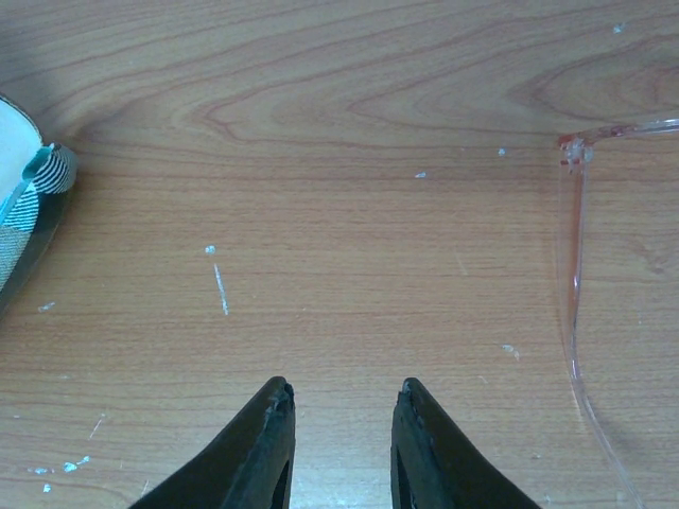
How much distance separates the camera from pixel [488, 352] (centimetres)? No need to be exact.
18cm, roughly.

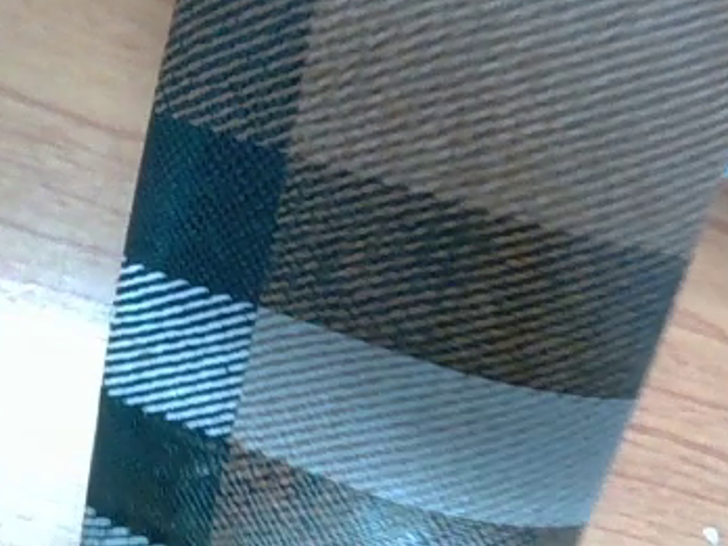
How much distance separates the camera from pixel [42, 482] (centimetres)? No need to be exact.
13cm, roughly.

